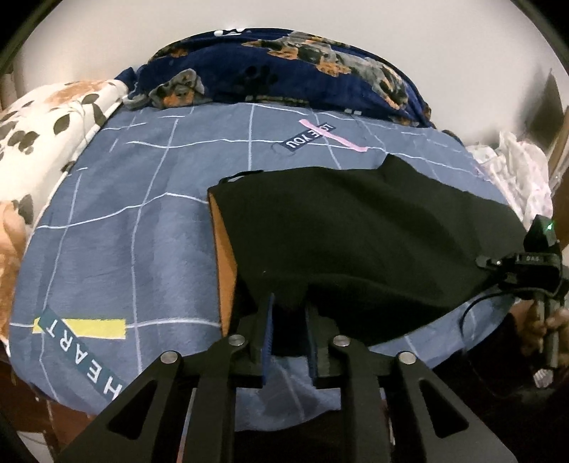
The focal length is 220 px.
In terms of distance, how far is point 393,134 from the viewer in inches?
16.48

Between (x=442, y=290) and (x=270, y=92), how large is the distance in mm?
431

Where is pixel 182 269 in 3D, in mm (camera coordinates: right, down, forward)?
(-85, 24, 167)

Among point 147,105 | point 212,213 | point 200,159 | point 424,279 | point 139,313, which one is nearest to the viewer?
point 139,313

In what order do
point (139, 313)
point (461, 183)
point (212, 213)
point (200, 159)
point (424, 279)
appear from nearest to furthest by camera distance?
1. point (139, 313)
2. point (424, 279)
3. point (212, 213)
4. point (200, 159)
5. point (461, 183)

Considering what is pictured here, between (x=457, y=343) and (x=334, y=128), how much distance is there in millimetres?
392

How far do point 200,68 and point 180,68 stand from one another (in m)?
0.048

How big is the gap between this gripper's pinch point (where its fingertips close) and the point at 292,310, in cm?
1.2

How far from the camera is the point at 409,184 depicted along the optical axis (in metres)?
0.262

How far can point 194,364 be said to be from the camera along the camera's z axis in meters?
0.068

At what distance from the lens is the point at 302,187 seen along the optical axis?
0.649 feet

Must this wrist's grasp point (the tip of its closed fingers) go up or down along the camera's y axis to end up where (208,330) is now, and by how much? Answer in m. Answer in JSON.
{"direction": "down", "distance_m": 0.032}

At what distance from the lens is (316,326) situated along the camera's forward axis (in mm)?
90

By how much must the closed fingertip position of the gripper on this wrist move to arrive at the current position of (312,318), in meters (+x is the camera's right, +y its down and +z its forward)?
(0.013, 0.001, -0.033)

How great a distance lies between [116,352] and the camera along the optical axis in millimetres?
119

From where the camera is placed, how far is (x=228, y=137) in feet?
0.946

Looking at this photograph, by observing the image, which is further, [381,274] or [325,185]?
[325,185]

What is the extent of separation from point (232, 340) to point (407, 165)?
0.331 meters

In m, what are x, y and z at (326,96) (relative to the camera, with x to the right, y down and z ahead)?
(0.087, -0.301, 0.380)

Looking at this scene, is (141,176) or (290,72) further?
(290,72)

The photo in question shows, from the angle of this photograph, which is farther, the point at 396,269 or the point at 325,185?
the point at 325,185

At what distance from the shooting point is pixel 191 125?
0.293 metres

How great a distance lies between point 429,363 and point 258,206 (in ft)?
0.713

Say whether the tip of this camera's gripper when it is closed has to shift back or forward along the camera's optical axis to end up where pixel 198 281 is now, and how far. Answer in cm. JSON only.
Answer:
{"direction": "forward", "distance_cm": 3.4}

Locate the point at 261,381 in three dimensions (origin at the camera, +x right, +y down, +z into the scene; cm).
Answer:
(-0.8, 4.8, 6.4)

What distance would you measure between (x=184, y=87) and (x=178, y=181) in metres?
0.259

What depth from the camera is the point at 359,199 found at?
0.209 meters
